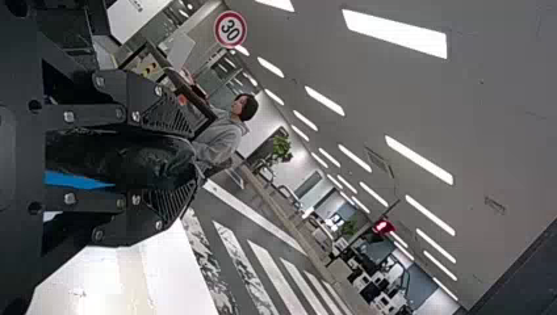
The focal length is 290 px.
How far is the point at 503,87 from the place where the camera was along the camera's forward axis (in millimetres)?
2189

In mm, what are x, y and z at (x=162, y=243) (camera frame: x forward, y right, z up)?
(569, -242, -175)

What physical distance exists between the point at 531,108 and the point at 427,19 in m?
1.038

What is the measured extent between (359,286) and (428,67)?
6152 millimetres

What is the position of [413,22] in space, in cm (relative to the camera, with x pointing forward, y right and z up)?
(242.4, 111.3, 114.3)

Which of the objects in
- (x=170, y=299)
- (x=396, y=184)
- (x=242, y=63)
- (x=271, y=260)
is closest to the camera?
(x=170, y=299)

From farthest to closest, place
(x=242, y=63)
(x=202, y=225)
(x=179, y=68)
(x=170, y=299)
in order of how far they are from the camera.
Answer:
(x=242, y=63) > (x=202, y=225) > (x=179, y=68) > (x=170, y=299)

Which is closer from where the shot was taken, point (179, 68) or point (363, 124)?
point (179, 68)

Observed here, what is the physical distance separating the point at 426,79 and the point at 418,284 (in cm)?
696.6

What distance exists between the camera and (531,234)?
351.1 cm

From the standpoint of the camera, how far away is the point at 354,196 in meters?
7.908

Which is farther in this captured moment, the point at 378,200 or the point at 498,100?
the point at 378,200

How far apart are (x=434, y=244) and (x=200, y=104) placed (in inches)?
297.78

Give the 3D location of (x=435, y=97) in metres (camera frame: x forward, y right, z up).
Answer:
(2.964, 1.592, 0.612)

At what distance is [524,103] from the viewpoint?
2.143 metres

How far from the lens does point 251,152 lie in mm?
7064

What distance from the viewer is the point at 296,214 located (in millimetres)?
7175

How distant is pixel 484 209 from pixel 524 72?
8.990 feet

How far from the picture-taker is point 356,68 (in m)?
3.871

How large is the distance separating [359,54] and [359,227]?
17.447ft

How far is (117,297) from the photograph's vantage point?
379 millimetres

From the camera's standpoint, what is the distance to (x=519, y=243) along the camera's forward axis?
394.0 cm

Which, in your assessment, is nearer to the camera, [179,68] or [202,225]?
[179,68]
